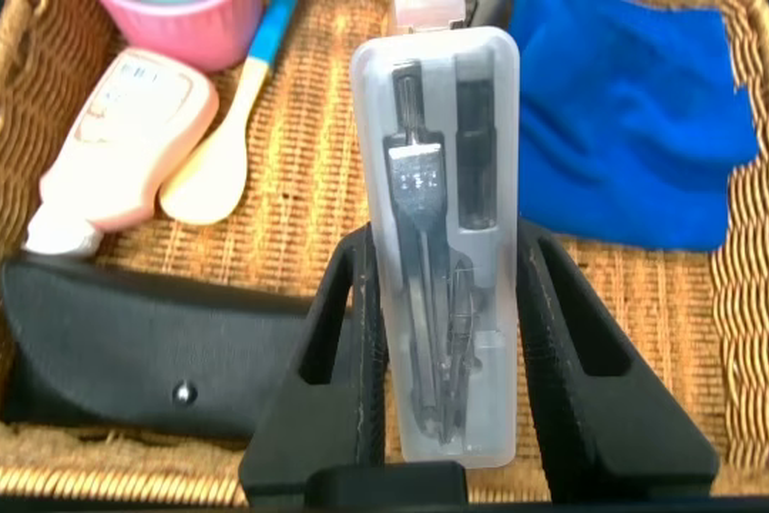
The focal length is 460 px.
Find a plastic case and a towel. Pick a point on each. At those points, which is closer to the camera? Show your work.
Plastic case: pixel (435, 79), depth ≈ 9.6 cm
Towel: pixel (637, 134), depth ≈ 25.8 cm
Comparison: 9.6 < 25.8
Closer to the camera: plastic case
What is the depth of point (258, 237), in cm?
25.3
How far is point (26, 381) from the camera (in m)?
0.20
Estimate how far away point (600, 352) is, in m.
0.08
